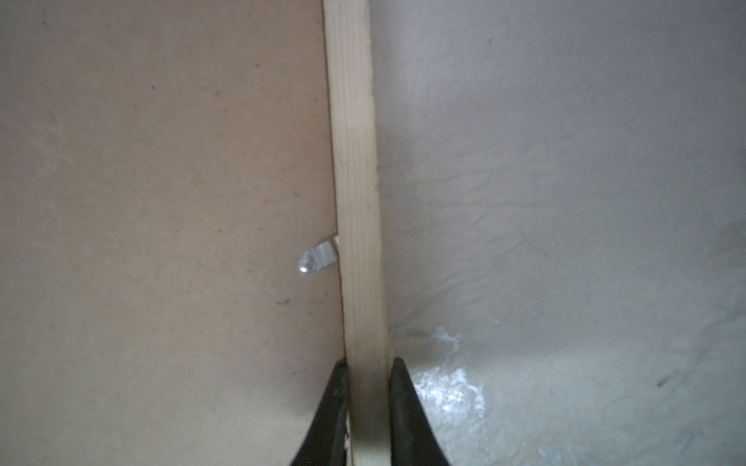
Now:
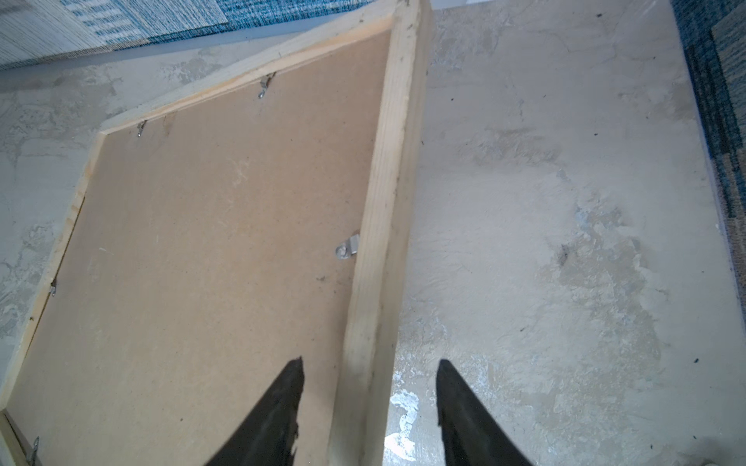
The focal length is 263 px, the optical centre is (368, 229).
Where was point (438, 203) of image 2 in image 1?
[459, 70]
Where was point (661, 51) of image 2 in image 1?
out of view
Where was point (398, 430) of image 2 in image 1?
out of view
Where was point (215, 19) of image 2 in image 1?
out of view
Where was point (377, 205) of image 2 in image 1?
moved
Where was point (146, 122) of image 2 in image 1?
out of view
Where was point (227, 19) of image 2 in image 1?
out of view
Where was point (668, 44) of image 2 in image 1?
out of view
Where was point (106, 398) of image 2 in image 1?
out of view
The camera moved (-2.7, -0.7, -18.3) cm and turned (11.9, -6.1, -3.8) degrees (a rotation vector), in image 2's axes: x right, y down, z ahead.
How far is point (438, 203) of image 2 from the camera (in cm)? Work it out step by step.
In image 1: (459, 70)
Lens distortion: small, but non-square pixels can throw off triangulation
Estimated depth ~ 29.0 cm
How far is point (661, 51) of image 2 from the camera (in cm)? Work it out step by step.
In image 1: out of view, so can't triangulate
Estimated depth ~ 28.4 cm
